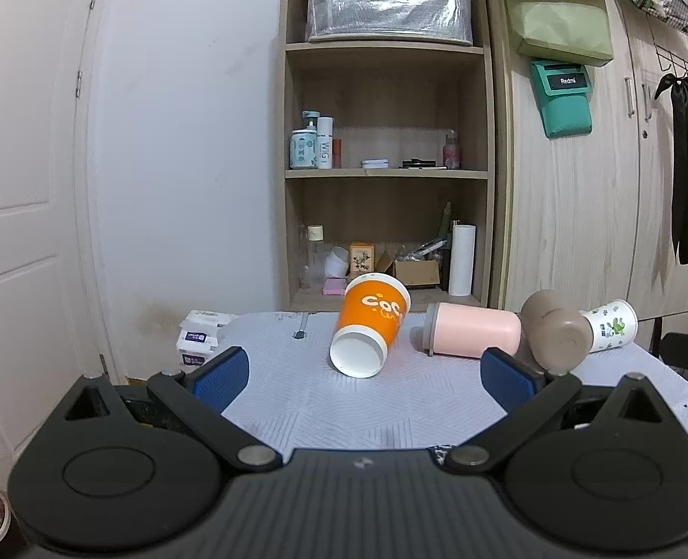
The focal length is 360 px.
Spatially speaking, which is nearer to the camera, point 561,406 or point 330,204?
point 561,406

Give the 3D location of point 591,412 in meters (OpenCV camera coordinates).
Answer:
(0.067, 0.038, 0.077)

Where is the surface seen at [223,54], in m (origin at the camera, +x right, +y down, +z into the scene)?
(-0.415, -0.747, 0.995)

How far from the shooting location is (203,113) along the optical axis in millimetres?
1055

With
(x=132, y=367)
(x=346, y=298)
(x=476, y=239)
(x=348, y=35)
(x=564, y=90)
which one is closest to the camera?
(x=346, y=298)

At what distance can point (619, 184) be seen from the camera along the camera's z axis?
2.151ft

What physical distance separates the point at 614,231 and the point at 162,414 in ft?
3.07

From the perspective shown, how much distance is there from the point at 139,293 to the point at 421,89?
1217 millimetres

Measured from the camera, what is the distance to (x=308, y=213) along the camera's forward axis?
1.03 m

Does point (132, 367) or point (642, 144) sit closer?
point (642, 144)

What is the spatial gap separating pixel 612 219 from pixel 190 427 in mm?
923

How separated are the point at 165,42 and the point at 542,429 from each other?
4.716ft

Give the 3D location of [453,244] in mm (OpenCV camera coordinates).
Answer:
(268, -84, 857)

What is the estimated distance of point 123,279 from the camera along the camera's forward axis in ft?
4.00

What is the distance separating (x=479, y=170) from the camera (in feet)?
2.62

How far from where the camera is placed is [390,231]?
3.468 feet

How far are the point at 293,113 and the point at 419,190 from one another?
42.7cm

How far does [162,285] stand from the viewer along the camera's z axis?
1224 millimetres

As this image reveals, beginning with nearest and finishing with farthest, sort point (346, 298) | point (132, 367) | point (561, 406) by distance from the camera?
point (561, 406) → point (346, 298) → point (132, 367)

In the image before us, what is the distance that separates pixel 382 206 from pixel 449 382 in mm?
751

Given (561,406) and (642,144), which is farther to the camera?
(642,144)

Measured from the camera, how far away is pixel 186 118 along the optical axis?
3.475 feet

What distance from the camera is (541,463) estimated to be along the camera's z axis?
5.2 cm
